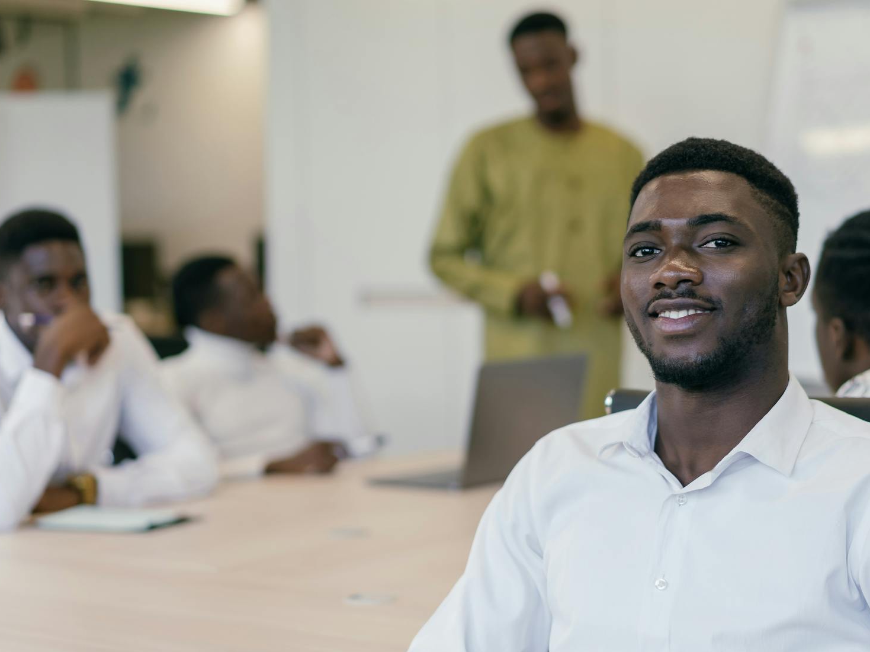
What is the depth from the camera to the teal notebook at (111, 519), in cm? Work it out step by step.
Edge pixels: (36, 517), (187, 521)
Actual span across the view ≈ 28.4 cm
Span in the image = √((187 - 36)² + (521 - 517)²) = 151 px
Focal length ≈ 1170 px
Distance from the camera = focal length × actual span / span in the image = 1170 × 28.4 / 151 = 220.1 cm
